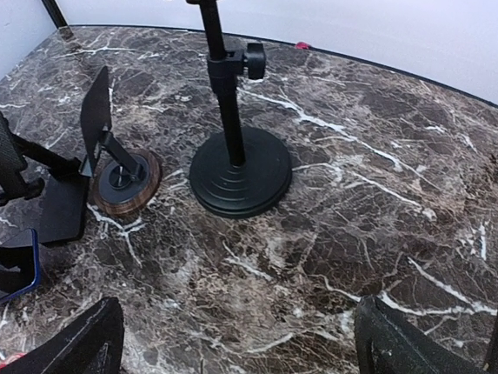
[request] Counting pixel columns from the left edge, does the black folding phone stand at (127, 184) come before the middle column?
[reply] Yes.
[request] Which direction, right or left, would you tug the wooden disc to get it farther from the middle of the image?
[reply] Left.
